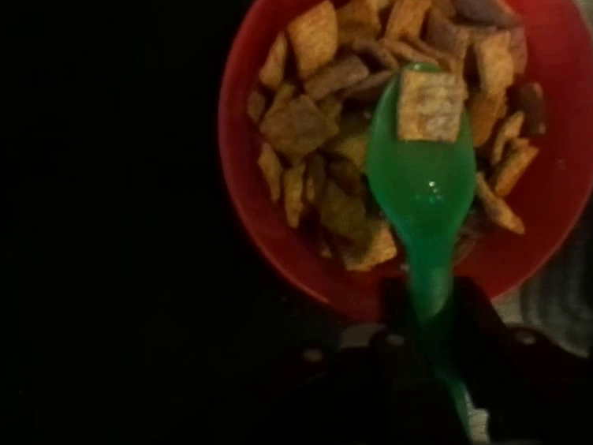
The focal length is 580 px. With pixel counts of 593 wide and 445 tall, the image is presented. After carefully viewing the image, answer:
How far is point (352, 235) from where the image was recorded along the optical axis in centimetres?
19.3

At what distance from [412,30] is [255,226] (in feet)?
0.275

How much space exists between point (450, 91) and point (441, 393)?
0.089m

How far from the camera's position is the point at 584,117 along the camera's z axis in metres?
0.180

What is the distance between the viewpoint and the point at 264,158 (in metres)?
0.185

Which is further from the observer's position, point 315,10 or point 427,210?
point 315,10

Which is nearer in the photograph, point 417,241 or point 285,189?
point 417,241

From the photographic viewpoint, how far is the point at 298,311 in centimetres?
22.7

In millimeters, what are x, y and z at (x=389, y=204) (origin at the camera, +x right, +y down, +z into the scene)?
(26, -5, 158)

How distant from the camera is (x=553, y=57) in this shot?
0.607 feet

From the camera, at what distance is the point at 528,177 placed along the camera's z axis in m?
0.197

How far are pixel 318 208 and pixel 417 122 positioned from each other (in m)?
0.051

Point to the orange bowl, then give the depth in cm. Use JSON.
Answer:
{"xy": [573, 130], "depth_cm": 18.4}

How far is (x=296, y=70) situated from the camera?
0.604ft

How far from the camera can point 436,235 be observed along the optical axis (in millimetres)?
153

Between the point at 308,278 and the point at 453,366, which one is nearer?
the point at 453,366

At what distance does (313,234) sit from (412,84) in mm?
65

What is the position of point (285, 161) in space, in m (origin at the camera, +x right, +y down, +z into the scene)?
(-0.004, -0.020, 0.194)

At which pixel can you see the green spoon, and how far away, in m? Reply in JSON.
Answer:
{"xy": [423, 191], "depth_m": 0.156}
